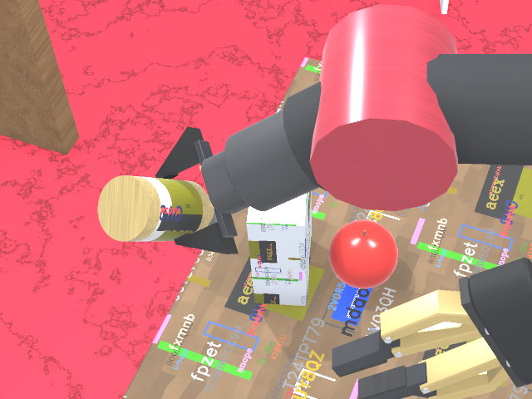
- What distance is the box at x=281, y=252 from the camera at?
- 1061 millimetres
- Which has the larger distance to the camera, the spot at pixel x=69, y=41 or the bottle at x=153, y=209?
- the spot at pixel x=69, y=41
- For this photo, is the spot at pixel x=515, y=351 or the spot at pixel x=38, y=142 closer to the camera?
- the spot at pixel x=515, y=351
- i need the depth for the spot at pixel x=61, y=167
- 2350 millimetres
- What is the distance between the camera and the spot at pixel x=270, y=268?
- 1088 millimetres
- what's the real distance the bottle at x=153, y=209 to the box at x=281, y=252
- 275 millimetres
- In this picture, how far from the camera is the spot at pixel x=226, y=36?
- 2596 millimetres
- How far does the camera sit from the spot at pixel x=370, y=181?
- 755 millimetres
